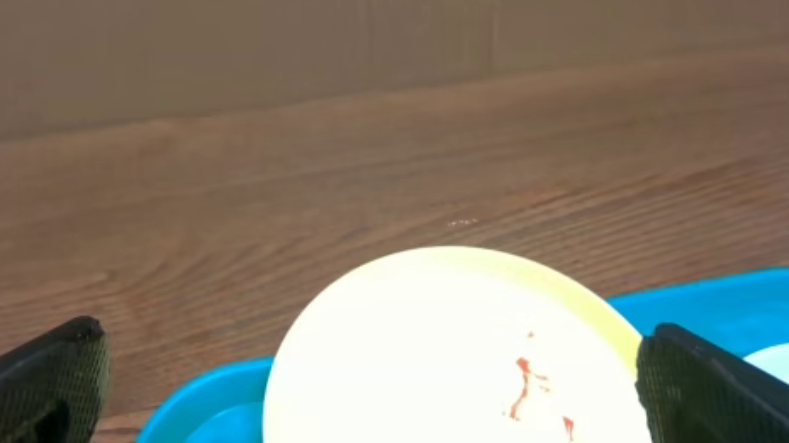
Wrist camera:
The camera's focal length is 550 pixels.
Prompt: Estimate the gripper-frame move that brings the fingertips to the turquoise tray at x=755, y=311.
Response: Right by 8.9 inches, then down by 6.0 inches, then forward by 7.0 inches.

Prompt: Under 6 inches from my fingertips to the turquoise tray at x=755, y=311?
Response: No.

